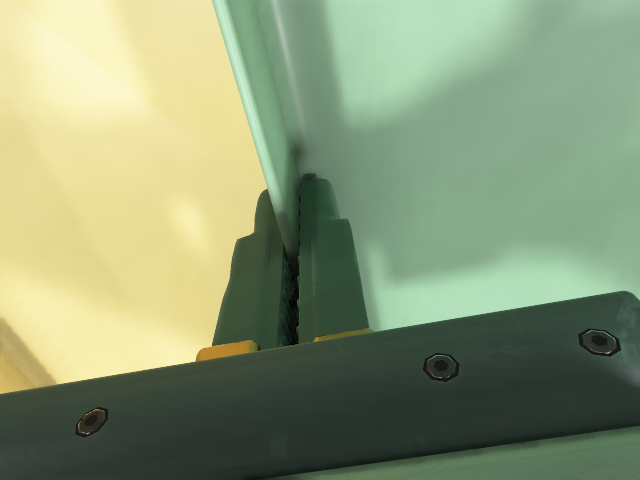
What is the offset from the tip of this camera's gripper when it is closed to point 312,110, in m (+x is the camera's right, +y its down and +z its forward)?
(0.005, -0.030, -0.012)

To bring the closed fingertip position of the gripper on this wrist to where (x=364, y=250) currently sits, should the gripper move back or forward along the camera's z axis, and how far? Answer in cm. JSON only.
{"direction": "forward", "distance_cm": 1.9}

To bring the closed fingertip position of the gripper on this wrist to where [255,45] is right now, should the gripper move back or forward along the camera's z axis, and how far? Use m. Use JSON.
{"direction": "back", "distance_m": 0.045}

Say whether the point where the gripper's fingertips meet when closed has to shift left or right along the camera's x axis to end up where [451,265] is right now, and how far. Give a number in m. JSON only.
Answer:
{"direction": "right", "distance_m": 0.061}

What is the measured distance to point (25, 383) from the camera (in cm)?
31.1

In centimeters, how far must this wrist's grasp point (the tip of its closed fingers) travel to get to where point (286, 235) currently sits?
4.4

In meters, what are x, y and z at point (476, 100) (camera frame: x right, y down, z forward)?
(0.051, -0.045, 0.140)

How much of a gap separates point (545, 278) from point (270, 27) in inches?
5.75

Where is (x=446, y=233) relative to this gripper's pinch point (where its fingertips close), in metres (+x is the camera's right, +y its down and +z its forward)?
(0.056, 0.009, 0.016)

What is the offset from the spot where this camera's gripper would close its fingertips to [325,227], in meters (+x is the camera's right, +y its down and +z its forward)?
(0.008, 0.008, -0.035)

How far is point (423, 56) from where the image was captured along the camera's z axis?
132 mm

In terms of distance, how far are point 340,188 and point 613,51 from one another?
95 mm

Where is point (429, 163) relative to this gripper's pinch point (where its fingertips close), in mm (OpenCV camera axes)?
(45, -15, -1)

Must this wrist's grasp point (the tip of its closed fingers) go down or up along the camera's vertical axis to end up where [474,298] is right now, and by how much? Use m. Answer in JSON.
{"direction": "down", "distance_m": 0.037}

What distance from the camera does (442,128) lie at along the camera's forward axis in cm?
14.5

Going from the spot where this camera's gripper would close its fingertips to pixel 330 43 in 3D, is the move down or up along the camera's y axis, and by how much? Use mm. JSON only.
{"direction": "up", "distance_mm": 47}

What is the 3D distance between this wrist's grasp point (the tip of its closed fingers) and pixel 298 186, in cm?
0.9

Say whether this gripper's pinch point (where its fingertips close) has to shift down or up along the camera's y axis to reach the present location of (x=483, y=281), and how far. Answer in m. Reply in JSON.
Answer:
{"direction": "down", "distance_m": 0.029}

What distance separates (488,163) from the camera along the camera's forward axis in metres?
0.15

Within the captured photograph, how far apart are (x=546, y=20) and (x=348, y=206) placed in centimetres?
8.3
